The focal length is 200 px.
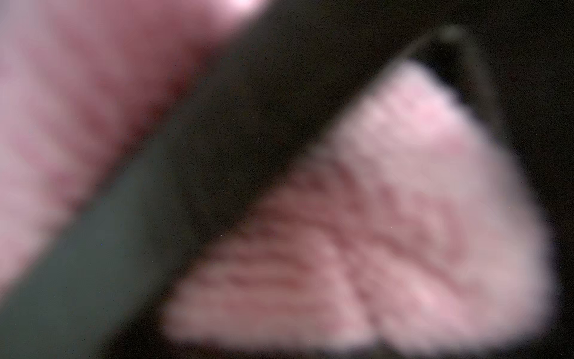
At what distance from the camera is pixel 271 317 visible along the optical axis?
0.139 feet

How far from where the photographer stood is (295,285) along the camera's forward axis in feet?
0.143

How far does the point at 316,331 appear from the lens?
1.71 inches

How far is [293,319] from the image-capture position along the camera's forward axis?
43 millimetres
